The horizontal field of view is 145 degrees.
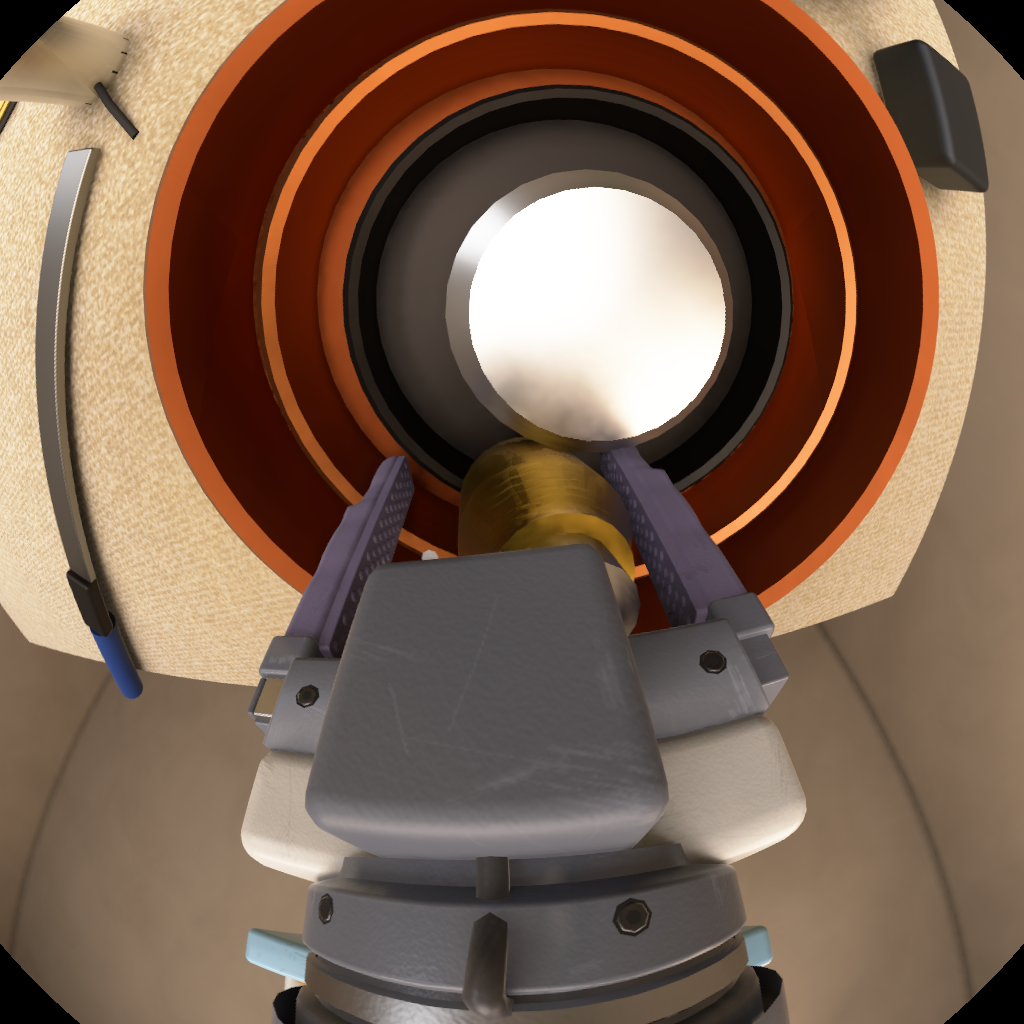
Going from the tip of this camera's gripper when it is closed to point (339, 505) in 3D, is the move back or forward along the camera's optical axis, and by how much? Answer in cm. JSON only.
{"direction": "forward", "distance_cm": 2.3}

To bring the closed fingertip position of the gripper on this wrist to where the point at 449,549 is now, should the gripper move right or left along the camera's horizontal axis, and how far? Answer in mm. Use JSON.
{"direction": "left", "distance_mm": 24}

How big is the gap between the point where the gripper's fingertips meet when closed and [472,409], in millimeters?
28

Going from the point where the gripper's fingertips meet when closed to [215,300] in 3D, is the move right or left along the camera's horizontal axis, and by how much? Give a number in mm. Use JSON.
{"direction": "left", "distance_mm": 113}

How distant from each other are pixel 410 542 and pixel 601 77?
21.8cm

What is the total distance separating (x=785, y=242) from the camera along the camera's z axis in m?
0.129

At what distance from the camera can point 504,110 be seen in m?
0.090

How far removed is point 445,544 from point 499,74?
0.207 meters

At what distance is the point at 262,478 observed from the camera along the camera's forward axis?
148 millimetres

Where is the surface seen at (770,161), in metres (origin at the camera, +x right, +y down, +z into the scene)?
(0.106, -0.144, 0.096)

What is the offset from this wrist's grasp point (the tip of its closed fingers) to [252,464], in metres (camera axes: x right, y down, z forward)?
(-0.105, 0.002, -0.024)

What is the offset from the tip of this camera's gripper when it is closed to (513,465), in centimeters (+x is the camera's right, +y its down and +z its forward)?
(0.4, 0.8, -4.7)

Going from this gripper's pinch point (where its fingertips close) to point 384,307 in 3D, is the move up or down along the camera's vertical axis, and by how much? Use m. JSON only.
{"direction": "up", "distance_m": 0.063}

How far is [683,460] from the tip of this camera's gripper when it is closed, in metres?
0.084

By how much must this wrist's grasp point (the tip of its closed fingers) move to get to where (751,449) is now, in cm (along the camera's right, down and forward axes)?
(12.5, -1.0, 1.2)

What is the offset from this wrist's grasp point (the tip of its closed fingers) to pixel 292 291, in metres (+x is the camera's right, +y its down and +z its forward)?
(-0.079, -0.061, -0.047)

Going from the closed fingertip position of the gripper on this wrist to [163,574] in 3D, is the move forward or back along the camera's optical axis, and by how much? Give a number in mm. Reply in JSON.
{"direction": "forward", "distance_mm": 76}

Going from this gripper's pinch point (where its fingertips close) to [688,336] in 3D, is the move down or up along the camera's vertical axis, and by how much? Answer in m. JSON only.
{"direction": "up", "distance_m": 0.035}

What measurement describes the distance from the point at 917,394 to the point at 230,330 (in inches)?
11.72

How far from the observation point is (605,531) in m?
0.100
